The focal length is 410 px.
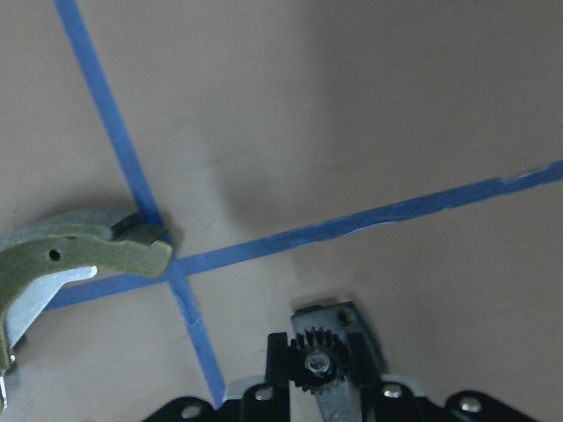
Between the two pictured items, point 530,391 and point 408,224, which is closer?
point 408,224

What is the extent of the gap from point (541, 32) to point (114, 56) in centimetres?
20.0

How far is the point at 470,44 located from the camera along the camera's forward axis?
19.0 cm

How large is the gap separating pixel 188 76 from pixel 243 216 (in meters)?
0.07

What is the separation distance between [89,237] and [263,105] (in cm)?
10.2

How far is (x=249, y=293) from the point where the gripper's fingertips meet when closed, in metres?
0.07

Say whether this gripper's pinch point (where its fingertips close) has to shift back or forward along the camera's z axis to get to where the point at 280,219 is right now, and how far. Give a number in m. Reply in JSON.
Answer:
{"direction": "forward", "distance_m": 0.050}

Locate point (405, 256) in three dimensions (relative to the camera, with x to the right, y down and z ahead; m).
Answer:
(0.063, 0.023, 0.213)

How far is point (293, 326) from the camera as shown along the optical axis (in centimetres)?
21.4

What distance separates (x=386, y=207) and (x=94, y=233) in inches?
5.49

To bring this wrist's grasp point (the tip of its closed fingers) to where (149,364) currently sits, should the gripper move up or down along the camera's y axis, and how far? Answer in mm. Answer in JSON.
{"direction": "down", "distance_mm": 28}

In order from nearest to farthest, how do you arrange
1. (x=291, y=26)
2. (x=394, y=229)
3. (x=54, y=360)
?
(x=291, y=26) → (x=394, y=229) → (x=54, y=360)

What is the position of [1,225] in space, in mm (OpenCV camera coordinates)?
(-149, 7, 215)

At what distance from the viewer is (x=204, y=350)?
0.747ft

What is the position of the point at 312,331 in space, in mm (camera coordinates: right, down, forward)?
(11, 47, 161)

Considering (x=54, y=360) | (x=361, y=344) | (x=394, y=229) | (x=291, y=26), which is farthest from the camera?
(x=54, y=360)

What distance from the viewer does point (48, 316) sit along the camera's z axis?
22.6cm

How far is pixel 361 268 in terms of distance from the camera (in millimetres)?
215

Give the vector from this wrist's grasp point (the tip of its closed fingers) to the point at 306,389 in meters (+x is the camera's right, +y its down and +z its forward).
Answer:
(-0.006, -0.008, -0.047)

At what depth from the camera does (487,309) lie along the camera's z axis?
0.717 ft

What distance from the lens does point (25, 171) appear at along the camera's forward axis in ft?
0.68

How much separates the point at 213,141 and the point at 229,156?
0.01 meters

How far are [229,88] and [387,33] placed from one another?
0.08 meters

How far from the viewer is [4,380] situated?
23.5 centimetres

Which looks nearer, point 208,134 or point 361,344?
point 361,344

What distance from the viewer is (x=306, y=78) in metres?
0.20

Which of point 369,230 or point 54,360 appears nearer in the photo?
point 369,230
